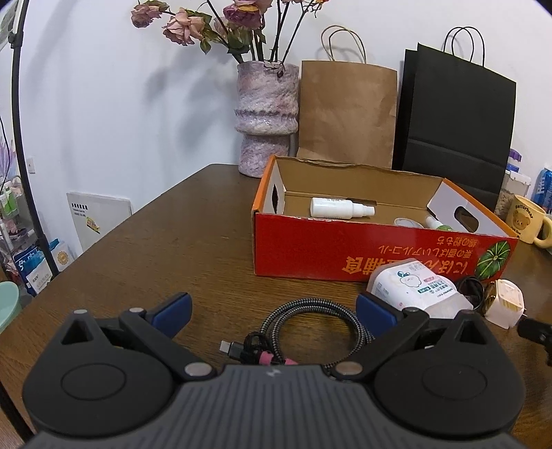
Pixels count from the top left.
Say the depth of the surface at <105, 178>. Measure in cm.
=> 76.8
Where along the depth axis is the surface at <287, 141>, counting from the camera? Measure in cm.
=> 52.2
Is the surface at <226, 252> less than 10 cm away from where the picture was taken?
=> No.
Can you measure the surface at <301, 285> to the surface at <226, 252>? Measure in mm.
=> 95
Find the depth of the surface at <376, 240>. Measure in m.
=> 0.222
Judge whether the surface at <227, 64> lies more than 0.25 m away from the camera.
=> Yes.
